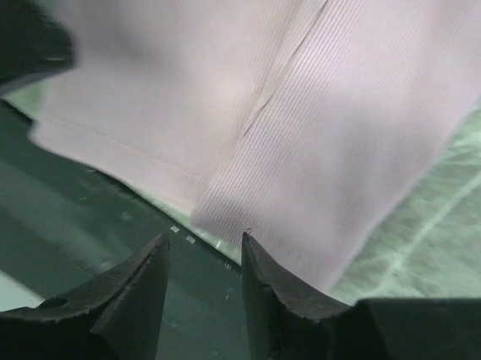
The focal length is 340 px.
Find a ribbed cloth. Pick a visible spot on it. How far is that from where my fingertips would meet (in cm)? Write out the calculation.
Where the fingertips would meet: at (203, 243), depth ≈ 14.9 cm
Ribbed cloth: at (281, 119), depth ≈ 13.8 cm
Forward = object depth - fingertip depth = 13.8 - 14.9 = -1.1 cm
Right of the fingertips ≈ 3.3 cm
Down from the fingertips ≈ -5.3 cm
Straight-line distance = sqrt(forward^2 + right^2 + down^2) = sqrt((-1.1)^2 + 3.3^2 + (-5.3)^2) = 6.3 cm
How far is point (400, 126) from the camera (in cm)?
13.6
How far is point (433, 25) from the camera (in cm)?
12.4
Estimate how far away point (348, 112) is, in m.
0.137
